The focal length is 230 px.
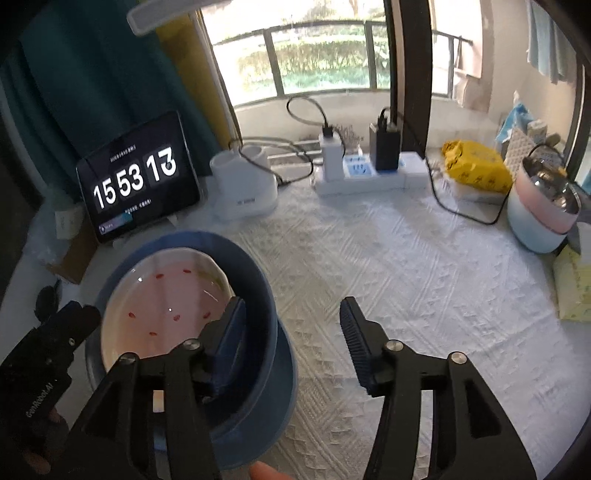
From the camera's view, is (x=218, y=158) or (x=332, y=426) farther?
(x=218, y=158)

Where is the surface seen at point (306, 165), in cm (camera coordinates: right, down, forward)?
(2.5, -13.2, 38.3)

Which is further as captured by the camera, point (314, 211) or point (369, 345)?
point (314, 211)

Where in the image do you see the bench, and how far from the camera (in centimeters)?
[406, 266], 23.4 centimeters

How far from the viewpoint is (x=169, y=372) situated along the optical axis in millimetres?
61

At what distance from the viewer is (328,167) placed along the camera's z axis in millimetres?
300

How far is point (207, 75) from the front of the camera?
0.825 feet

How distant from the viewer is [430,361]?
2.68 inches

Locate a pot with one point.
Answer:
(543, 211)

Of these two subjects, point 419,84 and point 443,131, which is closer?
point 419,84

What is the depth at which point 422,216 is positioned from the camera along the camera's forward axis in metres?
0.275

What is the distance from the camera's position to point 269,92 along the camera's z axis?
5.014ft

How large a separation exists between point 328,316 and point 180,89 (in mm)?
369

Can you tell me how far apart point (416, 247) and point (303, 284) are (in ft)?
0.473

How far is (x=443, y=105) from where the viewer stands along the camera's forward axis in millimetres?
1312

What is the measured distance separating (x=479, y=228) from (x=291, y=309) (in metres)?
0.278

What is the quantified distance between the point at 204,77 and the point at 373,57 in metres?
1.712

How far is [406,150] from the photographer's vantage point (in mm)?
423

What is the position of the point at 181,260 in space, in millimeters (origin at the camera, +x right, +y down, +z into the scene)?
(-87, 15, 162)
